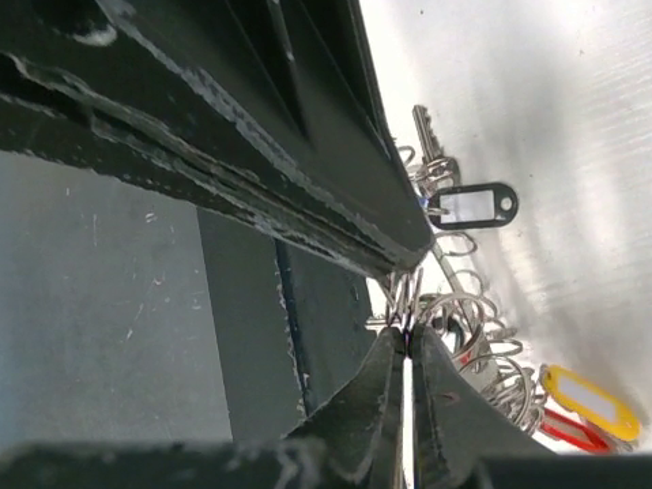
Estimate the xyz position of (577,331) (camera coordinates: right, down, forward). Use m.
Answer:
(0.116, 0.040, 0.255)

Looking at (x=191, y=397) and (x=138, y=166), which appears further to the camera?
(x=191, y=397)

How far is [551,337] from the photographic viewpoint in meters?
0.263

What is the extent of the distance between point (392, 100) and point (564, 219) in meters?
0.118

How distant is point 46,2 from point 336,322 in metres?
0.278

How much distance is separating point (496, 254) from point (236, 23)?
0.671ft

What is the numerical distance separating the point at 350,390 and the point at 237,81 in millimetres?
56

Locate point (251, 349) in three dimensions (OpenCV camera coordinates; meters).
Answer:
(-0.046, 0.068, 0.386)

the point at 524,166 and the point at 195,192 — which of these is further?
the point at 524,166

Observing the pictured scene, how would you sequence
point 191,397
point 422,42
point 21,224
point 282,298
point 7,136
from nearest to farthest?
point 7,136
point 422,42
point 282,298
point 191,397
point 21,224

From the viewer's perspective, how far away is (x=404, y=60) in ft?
1.051

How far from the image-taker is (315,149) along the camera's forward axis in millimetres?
115

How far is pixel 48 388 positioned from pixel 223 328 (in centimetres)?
22.9

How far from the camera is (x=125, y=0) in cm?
8.6

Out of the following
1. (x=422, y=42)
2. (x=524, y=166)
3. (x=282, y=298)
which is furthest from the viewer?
(x=282, y=298)

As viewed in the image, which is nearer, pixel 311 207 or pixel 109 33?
pixel 109 33

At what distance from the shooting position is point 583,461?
0.030 metres

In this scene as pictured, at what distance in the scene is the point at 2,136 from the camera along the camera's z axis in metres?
0.104

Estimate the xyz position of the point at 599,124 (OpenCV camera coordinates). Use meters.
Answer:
(0.124, -0.055, 0.253)

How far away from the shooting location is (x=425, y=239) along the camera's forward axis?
132 millimetres

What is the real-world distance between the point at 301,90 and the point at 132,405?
40.4 cm

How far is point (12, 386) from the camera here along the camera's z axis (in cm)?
57.9

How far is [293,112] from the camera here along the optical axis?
0.115 m
